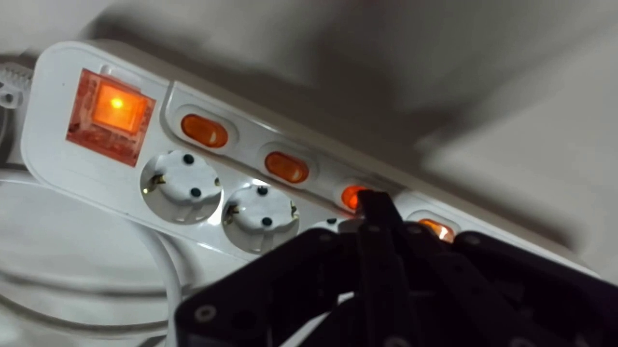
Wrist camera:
Query: What distance is the point at (323,85) from the camera at, in mm? Answer in JSON.
Result: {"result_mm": 192}
Query: farther from camera: the point at (227,280) than the point at (173,253)? Answer in JSON.
Result: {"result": false}
Query: Please report the distance between the lens and the point at (309,154). I need it in mm. Answer in JSON.
Result: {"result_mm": 170}
Query: Estimate the distance from the camera to the point at (174,216). I need it in mm. Answer in JSON.
Result: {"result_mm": 182}
Query: For my depth test, please say which of the point at (67,87) and the point at (548,122) is the farther object. Answer in JSON.
Result: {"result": "point at (548,122)"}
